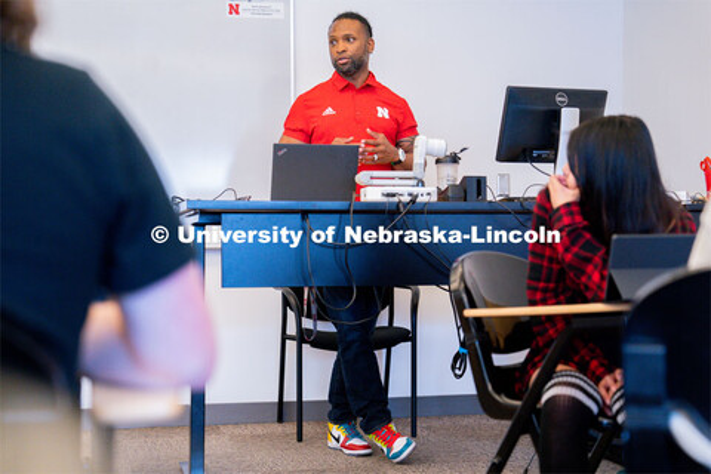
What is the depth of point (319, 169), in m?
2.60
